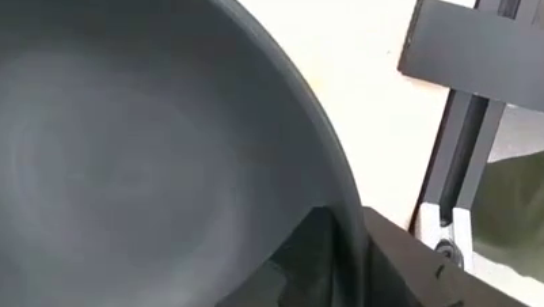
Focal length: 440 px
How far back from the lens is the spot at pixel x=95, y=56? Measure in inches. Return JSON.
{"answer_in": 5.3}
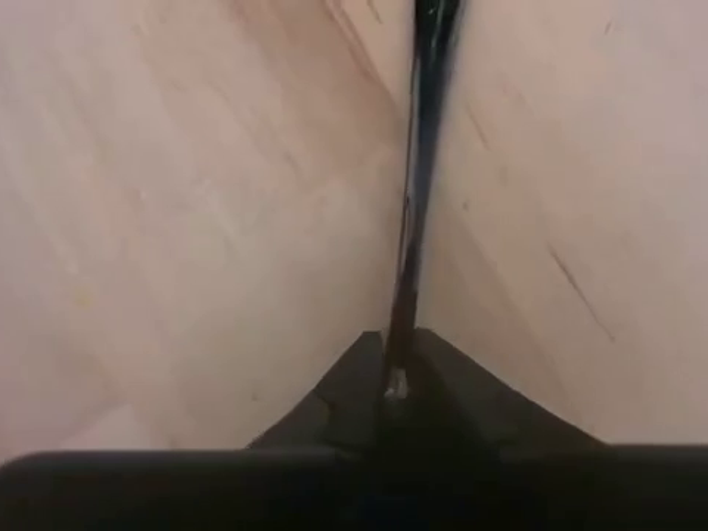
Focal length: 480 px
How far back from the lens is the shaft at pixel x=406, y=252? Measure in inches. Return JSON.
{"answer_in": 4.4}
